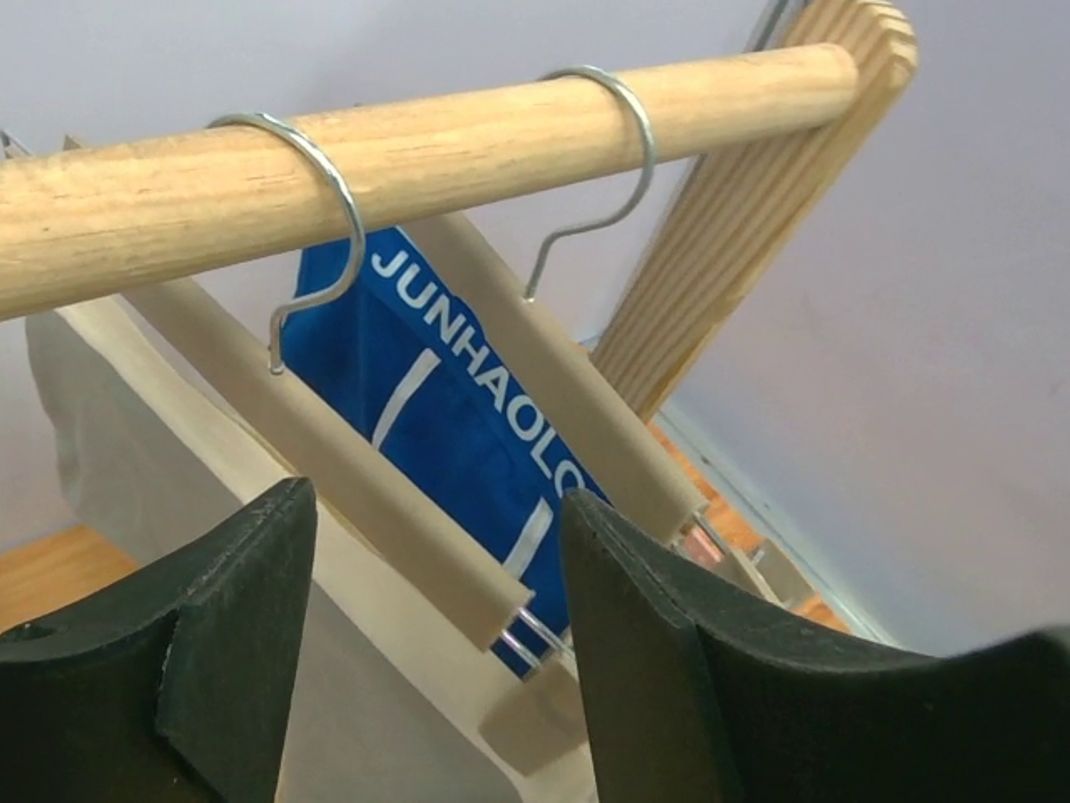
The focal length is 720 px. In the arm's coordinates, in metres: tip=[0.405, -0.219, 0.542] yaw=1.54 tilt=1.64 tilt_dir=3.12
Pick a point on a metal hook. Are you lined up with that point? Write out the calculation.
Metal hook: at (589, 74)
Where the gripper would land if lowered straight down: (359, 753)
Gap right in the image ≈ 0.034 m
Gap up in the image ≈ 0.111 m
Image right, in the arm's axes = (cos(yaw), sin(yaw)) = (cos(1.54), sin(1.54)) = (0.031, 1.000)
Image up, in the arm's axes = (-sin(yaw), cos(yaw)) = (-1.000, 0.031)
Move = gap right × image right + gap up × image up = 0.034 × (0.031, 1.000) + 0.111 × (-1.000, 0.031) = (-0.110, 0.037) m
Goal = tip + move = (0.405, -0.219) + (-0.110, 0.037) = (0.295, -0.182) m
Distance to move = √((-0.110)² + 0.037²) = 0.116 m
Lined up (within 0.02 m)? 0.116 ≥ 0.02, so no
